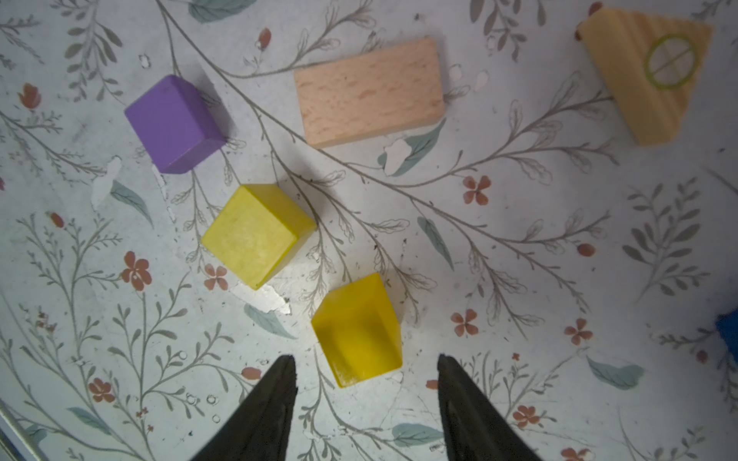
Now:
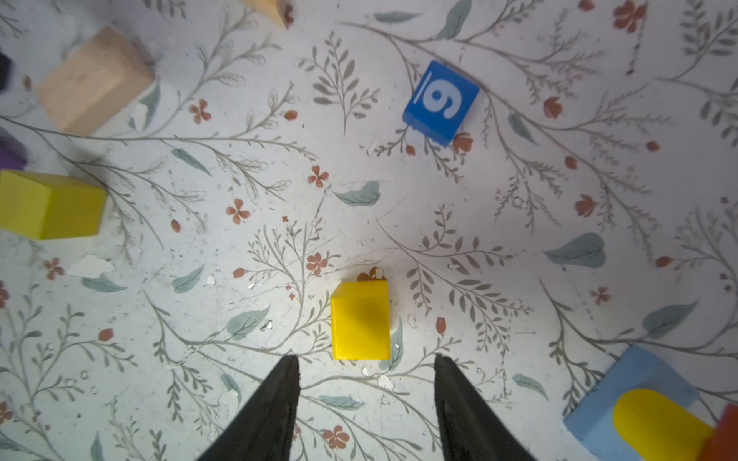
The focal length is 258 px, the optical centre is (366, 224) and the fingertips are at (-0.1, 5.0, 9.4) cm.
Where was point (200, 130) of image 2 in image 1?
[465, 211]
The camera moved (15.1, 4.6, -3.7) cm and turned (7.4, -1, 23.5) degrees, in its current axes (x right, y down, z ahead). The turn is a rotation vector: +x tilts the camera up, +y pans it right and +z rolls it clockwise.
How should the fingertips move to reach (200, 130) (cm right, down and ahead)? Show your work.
In image 1: (465, 211)
Lens distortion: small
With the camera's turn undone = (465, 211) rotated by (-7.4, 1, -23.5) degrees = (463, 204)
Disparity in x = 463 - 200 = 263 px
Pixels from centre = 463 - 366 = 97 px
Depth = (focal length * move right - pixels from centre * move ahead) / disparity = (258 * 15.1 - 97 * (-3.7)) / 263 = (3895.8 - (-358.9)) / 263 = 4254.7 / 263 = 16.2 cm
Right of the camera: about -10.5 cm
Down from the camera: about -5.6 cm
From the fingertips = (right, down, depth) - fingertips = (-10.5, -5.6, 16.2) - (-0.1, 5.0, 9.4) = (-10.4, -10.6, 6.8) cm
Between the fingers? no
